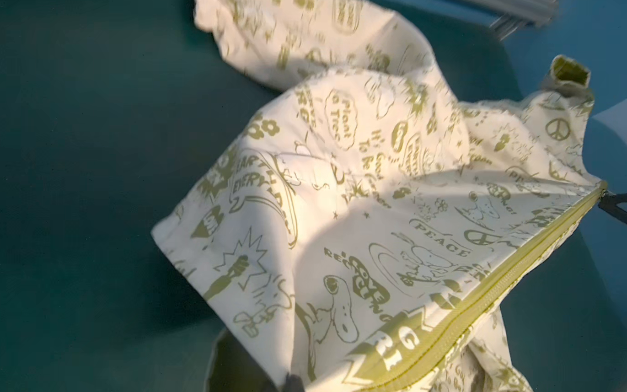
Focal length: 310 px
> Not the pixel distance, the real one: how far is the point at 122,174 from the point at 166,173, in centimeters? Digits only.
3.3
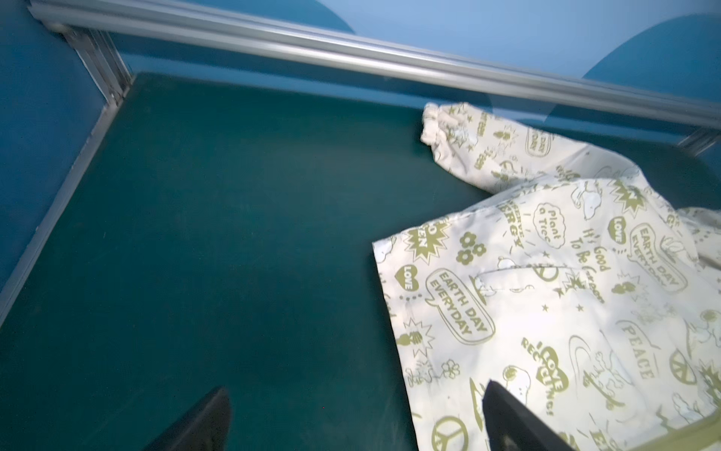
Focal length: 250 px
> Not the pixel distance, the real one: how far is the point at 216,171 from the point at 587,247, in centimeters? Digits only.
42.8
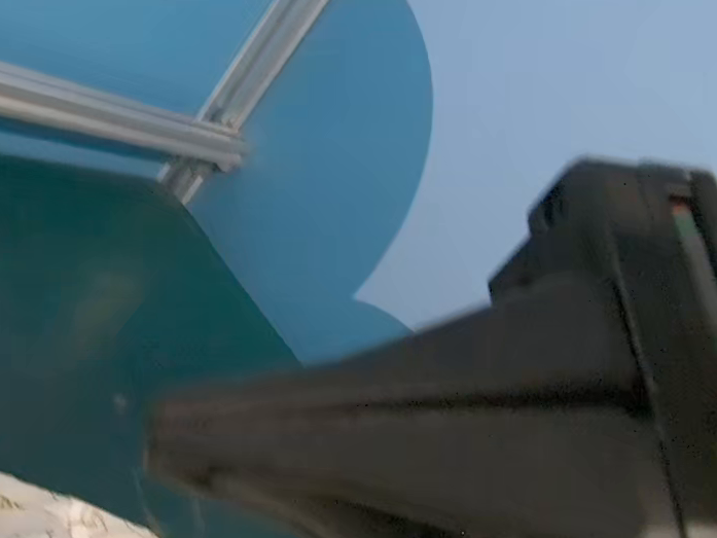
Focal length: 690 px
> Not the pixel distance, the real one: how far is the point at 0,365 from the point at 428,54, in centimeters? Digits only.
52.5
